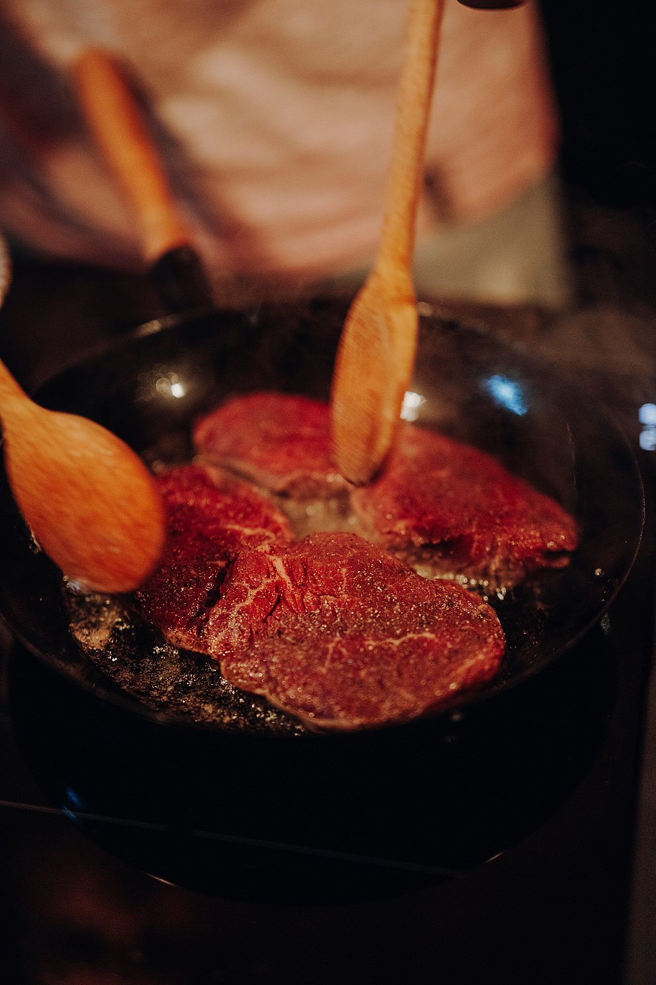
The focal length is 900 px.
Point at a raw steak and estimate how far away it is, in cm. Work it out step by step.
Position in the image: (349, 633)
Edge pixels: (211, 613), (500, 654)
Span in the image = sqrt((500 - 211)^2 + (654 - 613)^2) = 292 px
True span: about 12.5 cm
Distance = focal length * true span / span in the image = 900 * 12.5 / 292 = 38.5 cm
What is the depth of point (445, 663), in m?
0.372
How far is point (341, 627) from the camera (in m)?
0.388
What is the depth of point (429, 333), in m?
0.523
